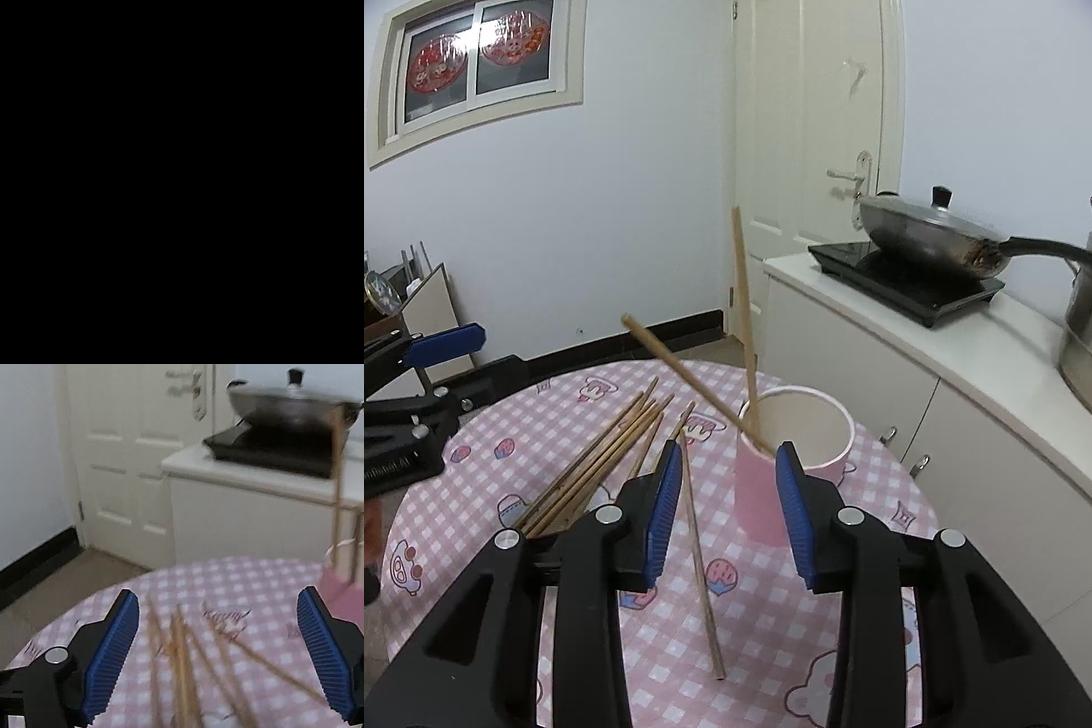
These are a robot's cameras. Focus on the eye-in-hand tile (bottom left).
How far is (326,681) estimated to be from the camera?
0.079 metres

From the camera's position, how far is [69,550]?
1772 mm

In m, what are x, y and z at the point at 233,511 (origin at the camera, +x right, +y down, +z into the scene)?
(0.099, -0.065, 0.597)

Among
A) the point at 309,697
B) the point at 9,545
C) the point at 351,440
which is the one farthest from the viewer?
the point at 9,545

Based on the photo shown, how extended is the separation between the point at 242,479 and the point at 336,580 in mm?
353

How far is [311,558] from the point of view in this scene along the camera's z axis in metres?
0.555

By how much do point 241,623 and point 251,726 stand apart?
0.428 ft

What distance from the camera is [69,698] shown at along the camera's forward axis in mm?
68

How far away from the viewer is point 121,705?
26.5 cm

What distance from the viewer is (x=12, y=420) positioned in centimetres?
126.1

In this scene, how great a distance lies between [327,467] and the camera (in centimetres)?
50.7

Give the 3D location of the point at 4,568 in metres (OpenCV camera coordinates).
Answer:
(-0.932, 0.137, 1.465)

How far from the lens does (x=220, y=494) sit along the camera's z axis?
595 millimetres

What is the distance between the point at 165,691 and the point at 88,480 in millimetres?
1444

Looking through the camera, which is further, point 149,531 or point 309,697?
point 149,531

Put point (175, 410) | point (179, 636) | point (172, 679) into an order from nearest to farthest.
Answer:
point (172, 679), point (179, 636), point (175, 410)

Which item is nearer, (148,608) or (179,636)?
(179,636)

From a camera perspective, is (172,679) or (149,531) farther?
(149,531)

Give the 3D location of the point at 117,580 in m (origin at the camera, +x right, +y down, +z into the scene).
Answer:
(-0.323, 0.173, 1.559)

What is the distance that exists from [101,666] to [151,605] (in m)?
0.303

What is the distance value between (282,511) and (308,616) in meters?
0.469

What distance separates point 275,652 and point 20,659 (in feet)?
0.912

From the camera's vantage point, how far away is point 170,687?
28.1 centimetres
